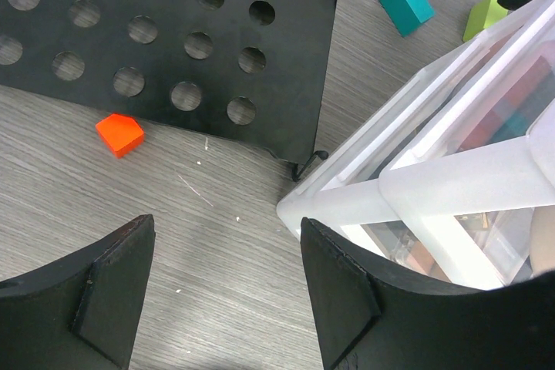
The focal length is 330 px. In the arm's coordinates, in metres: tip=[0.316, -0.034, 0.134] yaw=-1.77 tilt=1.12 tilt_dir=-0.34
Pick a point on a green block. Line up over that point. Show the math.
Green block: pixel (480, 17)
Spot straight below the gripper: (187, 242)
Gap right in the image: about 0.307 m
Gap up in the image: about 0.244 m
Image right, in the arm's axes = (cos(yaw), sin(yaw)) = (cos(-1.77), sin(-1.77)) = (-0.198, -0.980)
Image up, in the arm's axes = (-sin(yaw), cos(yaw)) = (0.980, -0.198)
Move = gap right * image right + gap up * image up = 0.307 * (-0.198, -0.980) + 0.244 * (0.980, -0.198) = (0.178, -0.349) m
Target = tip + move = (0.316, -0.034) + (0.178, -0.349) = (0.494, -0.383) m
Length of the move = sqrt(0.178^2 + (-0.349)^2) = 0.392 m
Lined up already (within 0.02 m)? 0.392 >= 0.02, so no
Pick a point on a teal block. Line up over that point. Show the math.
Teal block: pixel (405, 19)
Spot straight below the gripper: (187, 242)
Gap right in the image: about 0.213 m
Gap up in the image: about 0.226 m
Image right, in the arm's axes = (cos(yaw), sin(yaw)) = (cos(-1.77), sin(-1.77)) = (-0.198, -0.980)
Image up, in the arm's axes = (-sin(yaw), cos(yaw)) = (0.980, -0.198)
Move = gap right * image right + gap up * image up = 0.213 * (-0.198, -0.980) + 0.226 * (0.980, -0.198) = (0.179, -0.253) m
Target = tip + move = (0.316, -0.034) + (0.179, -0.253) = (0.495, -0.287) m
Length of the move = sqrt(0.179^2 + (-0.253)^2) = 0.310 m
Lined up already (within 0.02 m)? 0.310 >= 0.02, so no
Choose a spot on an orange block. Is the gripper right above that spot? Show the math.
Orange block: pixel (119, 130)
Spot straight below the gripper: (187, 242)
Gap right in the image: about -0.054 m
Gap up in the image: about 0.077 m
Image right, in the arm's axes = (cos(yaw), sin(yaw)) = (cos(-1.77), sin(-1.77)) = (-0.198, -0.980)
Image up, in the arm's axes = (-sin(yaw), cos(yaw)) = (0.980, -0.198)
Move = gap right * image right + gap up * image up = -0.054 * (-0.198, -0.980) + 0.077 * (0.980, -0.198) = (0.086, 0.038) m
Target = tip + move = (0.316, -0.034) + (0.086, 0.038) = (0.402, 0.004) m
Length of the move = sqrt(0.086^2 + 0.038^2) = 0.094 m
Lined up (within 0.02 m)? 0.094 >= 0.02, so no
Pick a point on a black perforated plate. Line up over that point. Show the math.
Black perforated plate: pixel (280, 27)
Spot straight below the gripper: (187, 242)
Gap right in the image: about 0.065 m
Gap up in the image: about 0.170 m
Image right, in the arm's axes = (cos(yaw), sin(yaw)) = (cos(-1.77), sin(-1.77)) = (-0.198, -0.980)
Image up, in the arm's axes = (-sin(yaw), cos(yaw)) = (0.980, -0.198)
Move = gap right * image right + gap up * image up = 0.065 * (-0.198, -0.980) + 0.170 * (0.980, -0.198) = (0.154, -0.097) m
Target = tip + move = (0.316, -0.034) + (0.154, -0.097) = (0.470, -0.131) m
Length of the move = sqrt(0.154^2 + (-0.097)^2) = 0.182 m
Lined up already (within 0.02 m)? 0.182 >= 0.02, so no
